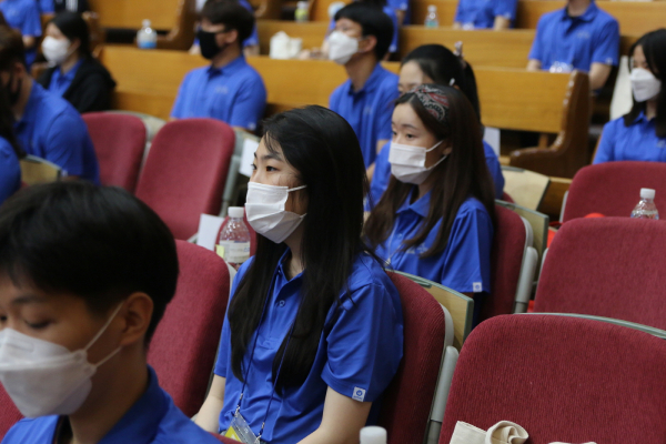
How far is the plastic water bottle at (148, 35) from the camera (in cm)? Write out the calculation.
Opposite edges: (146, 18), (146, 48)
Real span ~ 24.6 cm
Span in pixels = 48 - 18 = 30 px
Focal length ~ 720 px
Distance = focal length * real span / span in pixels = 720 * 24.6 / 30 = 590.4 cm
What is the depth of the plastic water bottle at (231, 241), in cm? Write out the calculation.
Opposite edges: (239, 206), (235, 269)
Real span ~ 19.2 cm
Span in pixels = sqrt((239 - 235)**2 + (269 - 206)**2) = 63 px
Distance = focal length * real span / span in pixels = 720 * 19.2 / 63 = 219.4 cm
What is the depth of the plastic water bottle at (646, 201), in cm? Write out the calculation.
Opposite edges: (644, 187), (644, 218)
Real span ~ 10.2 cm
Span in pixels = 218 - 187 = 31 px
Distance = focal length * real span / span in pixels = 720 * 10.2 / 31 = 236.9 cm
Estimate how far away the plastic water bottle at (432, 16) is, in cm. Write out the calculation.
Opposite edges: (431, 4), (431, 27)
Real span ~ 19.0 cm
Span in pixels = 27 - 4 = 23 px
Distance = focal length * real span / span in pixels = 720 * 19.0 / 23 = 594.8 cm
